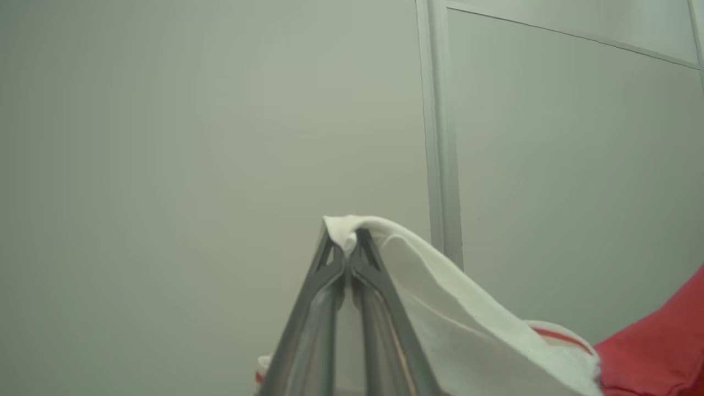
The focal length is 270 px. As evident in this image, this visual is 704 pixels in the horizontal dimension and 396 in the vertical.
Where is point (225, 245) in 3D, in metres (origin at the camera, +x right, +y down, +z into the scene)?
(-0.172, 0.047, 0.367)

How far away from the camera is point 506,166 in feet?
1.538

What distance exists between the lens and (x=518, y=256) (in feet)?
1.607

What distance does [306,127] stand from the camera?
0.385 m

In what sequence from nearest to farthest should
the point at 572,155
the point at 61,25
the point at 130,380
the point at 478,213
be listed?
1. the point at 61,25
2. the point at 130,380
3. the point at 478,213
4. the point at 572,155

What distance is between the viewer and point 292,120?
37.9 cm

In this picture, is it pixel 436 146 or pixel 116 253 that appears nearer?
pixel 116 253

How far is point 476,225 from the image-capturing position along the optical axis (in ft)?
1.518

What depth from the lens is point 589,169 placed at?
522 millimetres

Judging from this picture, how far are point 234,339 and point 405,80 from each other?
46.6 cm

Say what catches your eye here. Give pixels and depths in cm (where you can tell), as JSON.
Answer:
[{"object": "metal frame post", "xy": [440, 138], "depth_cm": 44.6}, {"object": "garment", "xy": [473, 336]}]

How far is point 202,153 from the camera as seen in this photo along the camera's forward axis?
1.156ft

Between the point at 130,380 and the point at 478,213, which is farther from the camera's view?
the point at 478,213

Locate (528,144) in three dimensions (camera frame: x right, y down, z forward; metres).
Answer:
(0.317, -0.119, 0.478)

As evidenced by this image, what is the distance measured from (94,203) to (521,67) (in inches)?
26.76

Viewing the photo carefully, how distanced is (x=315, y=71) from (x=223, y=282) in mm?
324

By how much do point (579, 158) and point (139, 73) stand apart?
2.426 ft

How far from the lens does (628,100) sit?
0.540 m
